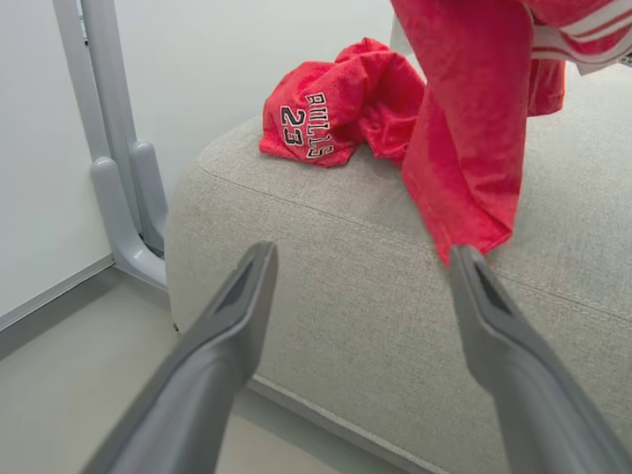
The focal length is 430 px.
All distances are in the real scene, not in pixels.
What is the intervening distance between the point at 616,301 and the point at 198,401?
32.9cm

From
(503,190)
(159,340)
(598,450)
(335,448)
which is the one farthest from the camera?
(159,340)

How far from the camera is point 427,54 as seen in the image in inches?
10.79

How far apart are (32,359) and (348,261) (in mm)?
572

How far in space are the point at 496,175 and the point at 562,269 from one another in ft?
0.307

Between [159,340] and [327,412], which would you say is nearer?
[327,412]

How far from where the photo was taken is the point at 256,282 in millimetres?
99

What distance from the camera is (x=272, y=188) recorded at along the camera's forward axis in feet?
1.398

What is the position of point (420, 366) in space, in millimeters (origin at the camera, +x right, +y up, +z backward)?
(91, -113, -360)

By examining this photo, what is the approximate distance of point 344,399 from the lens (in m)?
0.435

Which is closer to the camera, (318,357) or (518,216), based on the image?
(518,216)

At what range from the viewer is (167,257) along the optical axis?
526 millimetres

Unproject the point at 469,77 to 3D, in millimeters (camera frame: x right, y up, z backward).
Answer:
(98, 103, -271)

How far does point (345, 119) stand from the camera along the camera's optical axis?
15.68 inches

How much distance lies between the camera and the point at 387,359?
37.7 cm

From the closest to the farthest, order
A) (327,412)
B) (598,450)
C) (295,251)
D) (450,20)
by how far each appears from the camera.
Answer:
(598,450)
(450,20)
(295,251)
(327,412)

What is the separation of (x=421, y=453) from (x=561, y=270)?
0.775ft

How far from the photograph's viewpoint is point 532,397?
0.068 metres

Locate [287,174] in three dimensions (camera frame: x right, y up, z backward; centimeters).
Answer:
(-2.6, 6.2, -43.0)

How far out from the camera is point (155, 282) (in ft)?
2.388

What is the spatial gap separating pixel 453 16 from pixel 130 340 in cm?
66.6

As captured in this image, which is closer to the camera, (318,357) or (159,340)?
(318,357)

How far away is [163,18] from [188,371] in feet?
2.488
